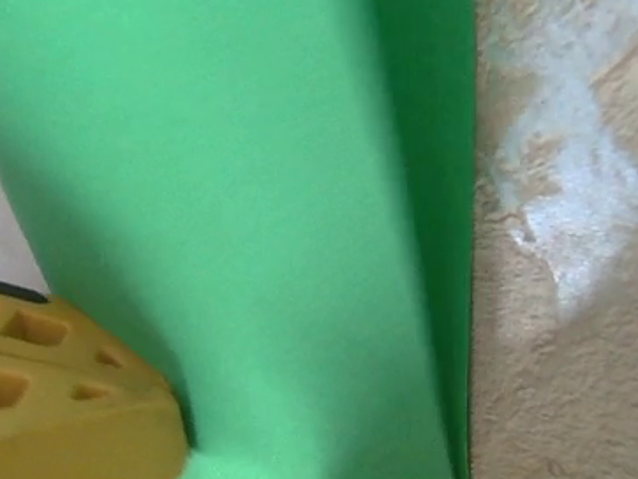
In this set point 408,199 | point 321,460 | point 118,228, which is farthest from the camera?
point 118,228

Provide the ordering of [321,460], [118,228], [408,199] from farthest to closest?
[118,228] → [321,460] → [408,199]

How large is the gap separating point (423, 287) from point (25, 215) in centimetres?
10.4

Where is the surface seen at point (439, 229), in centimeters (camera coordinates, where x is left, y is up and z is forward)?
(-1.1, 0.1, 6.3)

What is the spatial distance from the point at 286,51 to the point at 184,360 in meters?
0.055

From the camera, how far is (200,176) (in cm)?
8.9

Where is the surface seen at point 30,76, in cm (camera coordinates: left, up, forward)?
(4.9, 2.7, 12.0)

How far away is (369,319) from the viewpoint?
2.86 inches

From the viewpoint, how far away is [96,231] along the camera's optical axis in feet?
0.387

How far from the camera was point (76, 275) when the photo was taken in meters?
0.130

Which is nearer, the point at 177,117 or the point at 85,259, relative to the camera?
the point at 177,117

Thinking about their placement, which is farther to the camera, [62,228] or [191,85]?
[62,228]

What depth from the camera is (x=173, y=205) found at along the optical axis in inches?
3.77

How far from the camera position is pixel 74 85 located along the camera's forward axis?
0.356 feet

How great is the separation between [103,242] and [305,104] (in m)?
0.059

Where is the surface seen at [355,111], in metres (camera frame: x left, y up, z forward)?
(-0.003, 0.012, 0.067)

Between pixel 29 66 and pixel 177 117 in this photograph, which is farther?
pixel 29 66

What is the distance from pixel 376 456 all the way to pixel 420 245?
0.028 meters

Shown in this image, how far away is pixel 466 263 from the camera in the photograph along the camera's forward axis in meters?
0.063

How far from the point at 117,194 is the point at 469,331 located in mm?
64

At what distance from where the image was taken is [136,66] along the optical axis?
0.093m

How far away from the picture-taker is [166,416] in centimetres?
10.8
